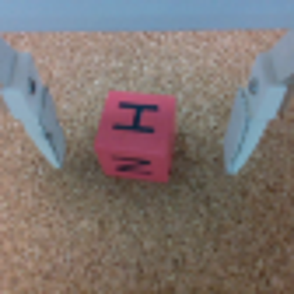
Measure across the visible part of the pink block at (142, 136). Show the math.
Actual span ≈ 3.4 cm
Edges: (100, 133), (173, 139)
Apparent span = √((173 - 100)² + (139 - 133)²) = 73 px
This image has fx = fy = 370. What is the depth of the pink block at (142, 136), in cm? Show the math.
Depth = focal length · actual span / apparent span = 370 · 3.4 / 73 = 17.2 cm
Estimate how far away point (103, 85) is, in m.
0.24
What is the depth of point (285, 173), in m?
0.20
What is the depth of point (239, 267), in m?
0.18
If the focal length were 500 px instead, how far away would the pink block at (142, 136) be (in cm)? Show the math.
Depth = focal length · actual span / apparent span = 500 · 3.4 / 73 = 23.3 cm
